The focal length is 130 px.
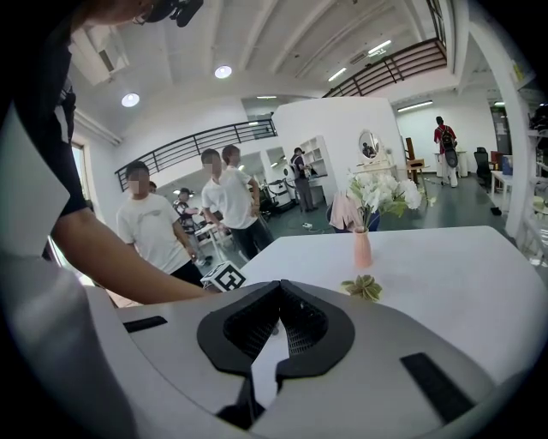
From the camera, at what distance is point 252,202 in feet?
4.224

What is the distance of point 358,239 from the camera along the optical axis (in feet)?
1.170

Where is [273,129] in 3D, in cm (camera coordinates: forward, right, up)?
(462.7, -17.2, 358.3)

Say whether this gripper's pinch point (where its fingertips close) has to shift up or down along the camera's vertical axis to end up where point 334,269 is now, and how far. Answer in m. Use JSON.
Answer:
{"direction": "down", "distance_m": 0.133}

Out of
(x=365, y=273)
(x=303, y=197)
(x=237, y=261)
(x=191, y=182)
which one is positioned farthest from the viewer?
(x=191, y=182)

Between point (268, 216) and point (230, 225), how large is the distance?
277.2cm

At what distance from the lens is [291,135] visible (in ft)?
12.931

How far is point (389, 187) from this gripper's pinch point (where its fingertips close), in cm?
32.4

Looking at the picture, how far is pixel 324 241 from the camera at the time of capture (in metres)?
0.622

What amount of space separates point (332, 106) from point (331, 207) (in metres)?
3.041

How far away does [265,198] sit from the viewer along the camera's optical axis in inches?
157.95

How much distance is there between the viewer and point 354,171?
9.163ft

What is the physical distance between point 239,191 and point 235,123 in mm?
4418

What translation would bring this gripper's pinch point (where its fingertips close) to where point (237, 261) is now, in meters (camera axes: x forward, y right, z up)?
(2.261, -0.770, -0.772)

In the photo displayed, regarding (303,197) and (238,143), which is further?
(238,143)

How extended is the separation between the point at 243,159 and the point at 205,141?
1.450 metres

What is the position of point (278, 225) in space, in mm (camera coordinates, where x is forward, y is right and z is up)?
(3269, 23, -169)

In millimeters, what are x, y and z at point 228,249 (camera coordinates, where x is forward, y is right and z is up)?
(2972, -1205, -765)

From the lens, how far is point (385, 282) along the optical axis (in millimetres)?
286

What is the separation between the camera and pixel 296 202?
14.302 feet

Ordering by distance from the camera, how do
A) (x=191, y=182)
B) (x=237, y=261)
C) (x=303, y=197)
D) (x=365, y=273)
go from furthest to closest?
(x=191, y=182), (x=303, y=197), (x=237, y=261), (x=365, y=273)

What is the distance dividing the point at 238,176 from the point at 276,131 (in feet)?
14.538

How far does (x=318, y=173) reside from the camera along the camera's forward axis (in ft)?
11.859

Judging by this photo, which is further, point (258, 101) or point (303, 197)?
point (258, 101)

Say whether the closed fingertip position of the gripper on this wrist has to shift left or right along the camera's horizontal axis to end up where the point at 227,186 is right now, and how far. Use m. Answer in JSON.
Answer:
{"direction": "left", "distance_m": 0.466}

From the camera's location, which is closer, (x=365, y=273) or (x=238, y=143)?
(x=365, y=273)

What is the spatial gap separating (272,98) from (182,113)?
3832 millimetres
